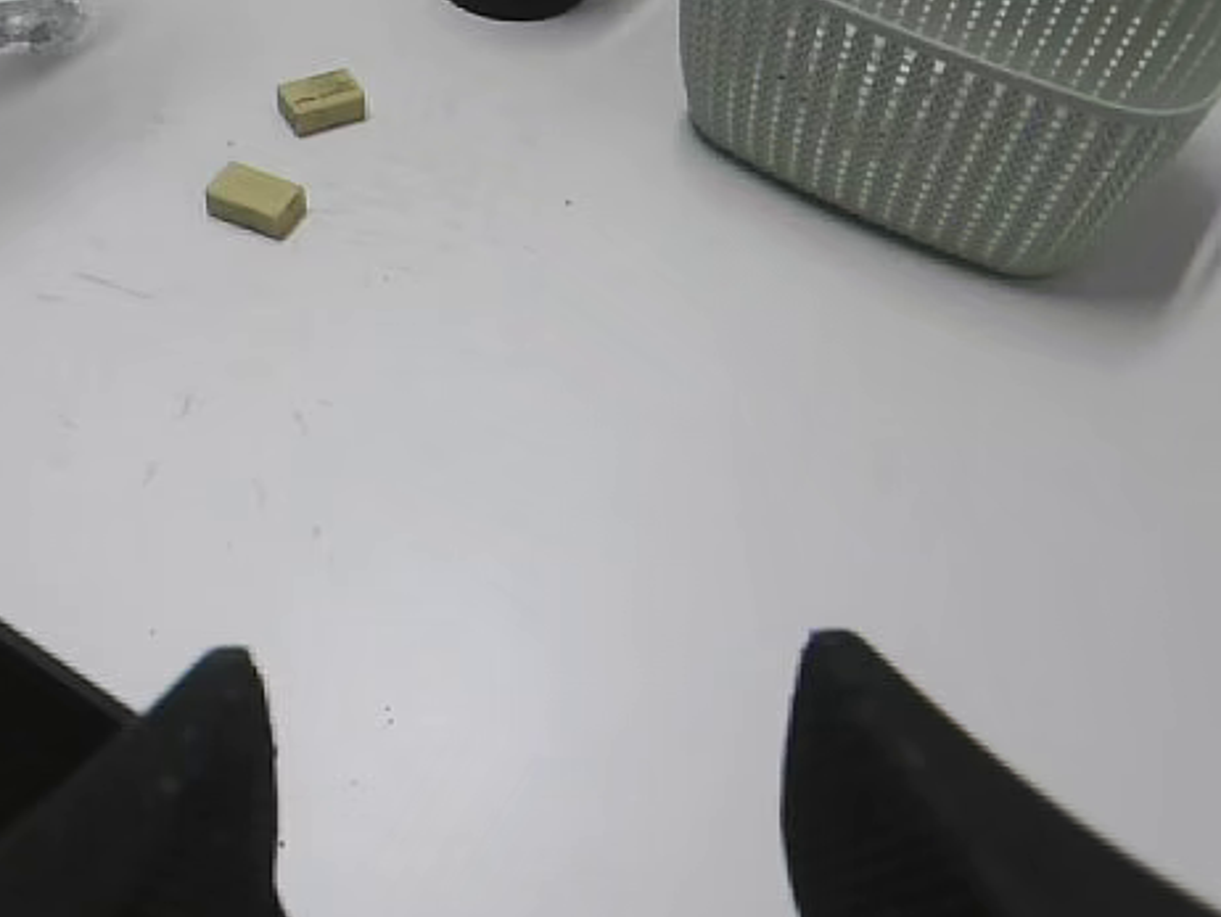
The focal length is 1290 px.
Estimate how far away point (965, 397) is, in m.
0.473
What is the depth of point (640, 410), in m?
0.457
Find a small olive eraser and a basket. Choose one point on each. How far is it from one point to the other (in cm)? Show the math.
Small olive eraser: at (247, 196), depth ~ 49.3 cm
Basket: at (963, 64), depth ~ 45.3 cm
Difference across the image ~ 26.1 cm
Depth difference = 49.3 - 45.3 = 4.0 cm
Total distance = sqrt(difference across the image**2 + depth difference**2) = sqrt(26.1**2 + 4.0**2) = 26.4 cm
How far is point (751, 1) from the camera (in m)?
0.486
